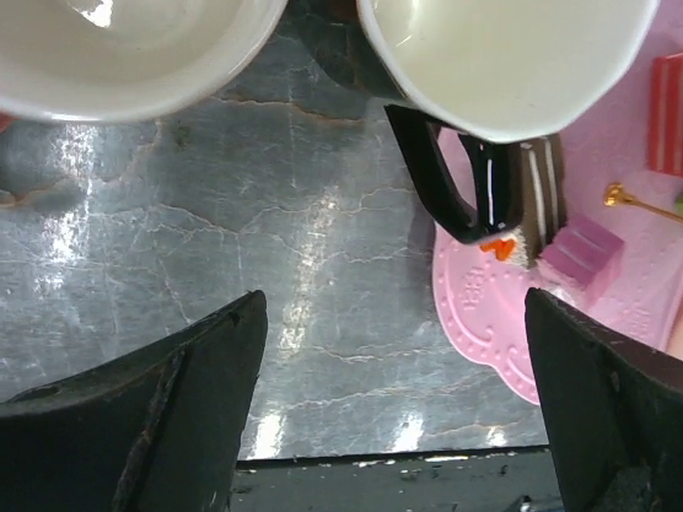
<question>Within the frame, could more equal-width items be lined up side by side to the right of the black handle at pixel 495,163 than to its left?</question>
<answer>no</answer>
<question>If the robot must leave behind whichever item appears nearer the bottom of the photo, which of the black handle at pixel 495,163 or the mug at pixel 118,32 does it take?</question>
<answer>the mug</answer>
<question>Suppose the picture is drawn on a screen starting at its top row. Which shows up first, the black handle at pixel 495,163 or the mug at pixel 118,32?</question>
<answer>the mug</answer>
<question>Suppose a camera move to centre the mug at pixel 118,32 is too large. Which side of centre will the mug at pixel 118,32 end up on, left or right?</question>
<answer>right</answer>
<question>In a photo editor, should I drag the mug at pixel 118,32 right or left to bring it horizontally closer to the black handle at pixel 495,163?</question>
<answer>right</answer>
